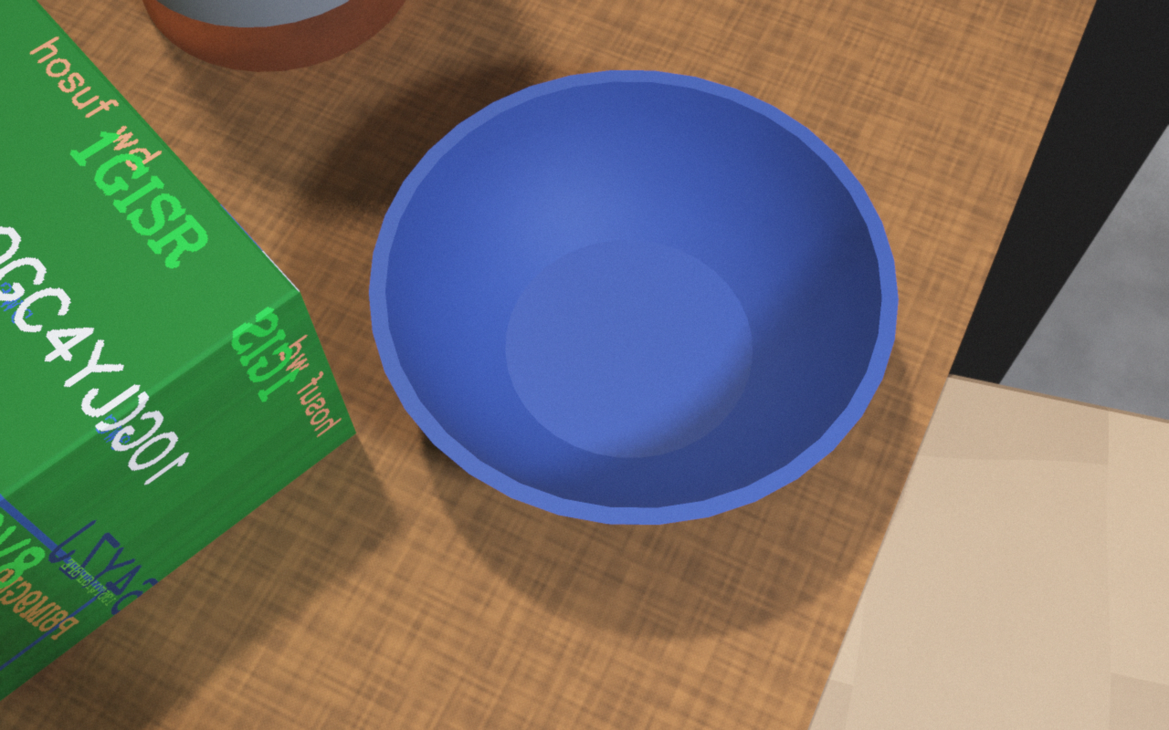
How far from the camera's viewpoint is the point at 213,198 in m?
0.210

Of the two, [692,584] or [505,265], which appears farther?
[505,265]

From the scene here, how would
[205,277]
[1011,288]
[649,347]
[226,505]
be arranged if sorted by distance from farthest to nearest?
1. [1011,288]
2. [649,347]
3. [226,505]
4. [205,277]

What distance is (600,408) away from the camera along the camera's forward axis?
0.821 feet

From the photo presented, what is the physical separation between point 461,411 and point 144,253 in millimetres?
64

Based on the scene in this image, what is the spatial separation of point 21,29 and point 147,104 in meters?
0.064

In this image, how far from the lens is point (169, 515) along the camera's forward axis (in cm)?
22.3

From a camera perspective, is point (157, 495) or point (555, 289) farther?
point (555, 289)

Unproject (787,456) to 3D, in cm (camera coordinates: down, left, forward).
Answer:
(1.6, -3.6, 22.4)

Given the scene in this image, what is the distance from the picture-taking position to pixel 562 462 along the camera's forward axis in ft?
0.792

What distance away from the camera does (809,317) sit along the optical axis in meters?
0.250

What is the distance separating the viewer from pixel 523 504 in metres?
0.245

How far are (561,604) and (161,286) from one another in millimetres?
92

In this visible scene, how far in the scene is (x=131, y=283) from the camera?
20.2 cm

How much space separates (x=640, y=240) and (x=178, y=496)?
0.352 ft

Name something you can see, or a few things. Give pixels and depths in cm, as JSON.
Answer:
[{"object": "bowl", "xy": [633, 297], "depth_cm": 26.2}]

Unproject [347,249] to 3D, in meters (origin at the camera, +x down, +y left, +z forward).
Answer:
(-0.025, 0.051, 0.272)

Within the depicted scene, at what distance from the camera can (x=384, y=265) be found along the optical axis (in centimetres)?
23.4
